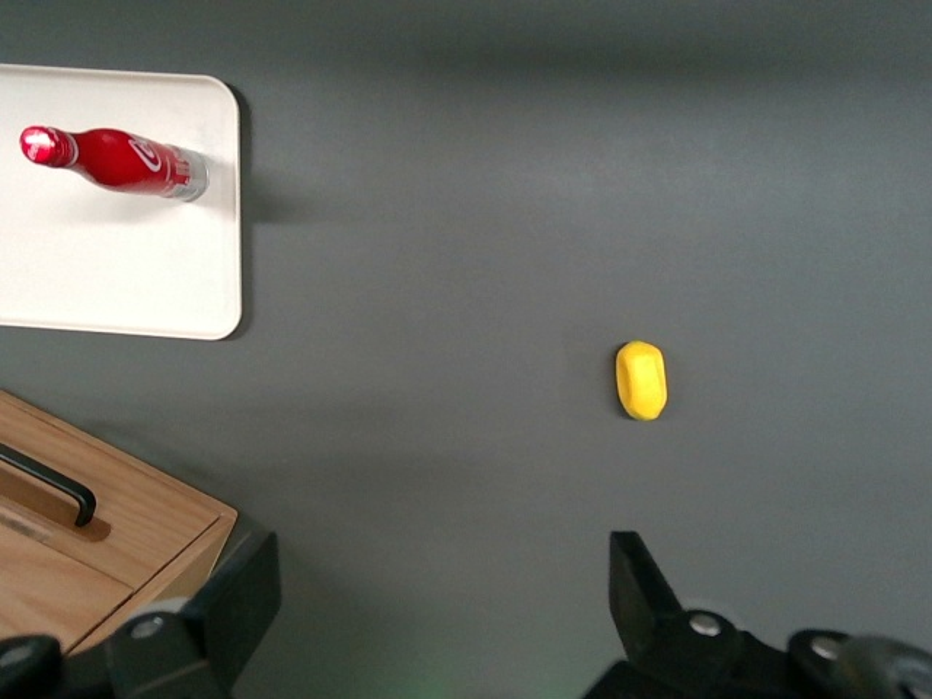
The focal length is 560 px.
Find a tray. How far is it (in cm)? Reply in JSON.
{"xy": [98, 261], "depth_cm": 59.9}
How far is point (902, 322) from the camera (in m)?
0.57
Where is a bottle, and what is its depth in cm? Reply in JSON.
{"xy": [121, 160], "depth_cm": 45.6}
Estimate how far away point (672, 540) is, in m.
0.63
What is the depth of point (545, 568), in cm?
64.2
